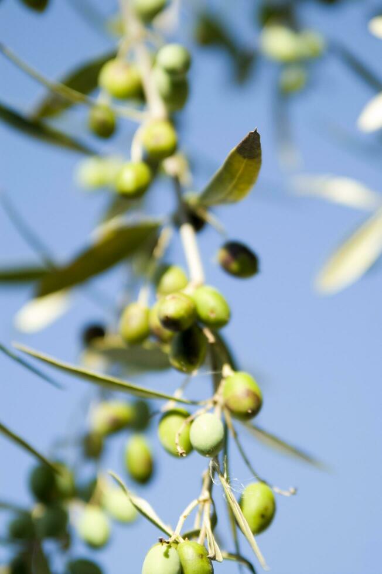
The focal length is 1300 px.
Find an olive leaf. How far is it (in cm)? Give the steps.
Position in the image: (102, 378)
Opposite edges: (14, 345), (197, 403)
Size in the image = √((197 - 14)² + (403 - 345)²) = 192 px
Physical size ≈ 5.9 cm
Depth = focal length · physical size / size in the image = 1300 · 5.9 / 192 = 39.9 cm
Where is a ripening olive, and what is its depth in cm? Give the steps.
Position in the image: (258, 506)
Opposite edges: (257, 482), (259, 533)
Size in the image = √((259 - 257)² + (533 - 482)²) = 51 px
Physical size ≈ 1.6 cm
Depth = focal length · physical size / size in the image = 1300 · 1.6 / 51 = 40.8 cm
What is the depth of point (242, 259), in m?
0.451
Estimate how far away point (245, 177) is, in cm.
41.5
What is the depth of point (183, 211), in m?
0.474
